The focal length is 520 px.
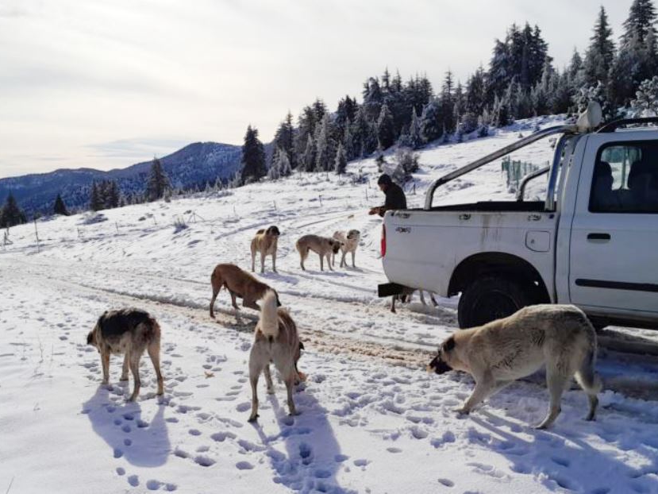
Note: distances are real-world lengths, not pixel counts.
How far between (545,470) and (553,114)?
77.4 metres

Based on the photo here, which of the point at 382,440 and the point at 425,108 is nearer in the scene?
the point at 382,440

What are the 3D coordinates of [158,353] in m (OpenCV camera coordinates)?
(-1.93, 1.21, 5.83)

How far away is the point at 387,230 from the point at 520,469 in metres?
3.80

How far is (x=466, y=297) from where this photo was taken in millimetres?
6462

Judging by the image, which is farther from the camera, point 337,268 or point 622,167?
point 337,268

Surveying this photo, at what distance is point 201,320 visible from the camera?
9.51 m

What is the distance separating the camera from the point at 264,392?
5.83 metres

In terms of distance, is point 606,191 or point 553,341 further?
point 606,191

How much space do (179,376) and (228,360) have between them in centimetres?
81

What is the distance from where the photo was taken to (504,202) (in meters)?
8.04

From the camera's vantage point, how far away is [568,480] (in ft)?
12.7

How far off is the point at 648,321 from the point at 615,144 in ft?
6.10

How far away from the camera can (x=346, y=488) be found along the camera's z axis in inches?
151

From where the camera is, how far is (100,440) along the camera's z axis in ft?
15.2

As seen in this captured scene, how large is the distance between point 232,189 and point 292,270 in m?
41.4

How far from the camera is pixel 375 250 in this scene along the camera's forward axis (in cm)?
1917

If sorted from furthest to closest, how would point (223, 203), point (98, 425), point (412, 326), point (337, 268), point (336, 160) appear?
point (336, 160), point (223, 203), point (337, 268), point (412, 326), point (98, 425)

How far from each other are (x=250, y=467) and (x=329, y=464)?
0.64m

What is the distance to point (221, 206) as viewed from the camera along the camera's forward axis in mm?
41722

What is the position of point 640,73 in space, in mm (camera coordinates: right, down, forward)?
(37697, -21036, 65983)

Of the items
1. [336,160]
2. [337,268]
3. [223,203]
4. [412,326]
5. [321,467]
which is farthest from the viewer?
[336,160]

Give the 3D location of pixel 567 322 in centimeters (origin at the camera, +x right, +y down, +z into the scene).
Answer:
(202, 64, 458)
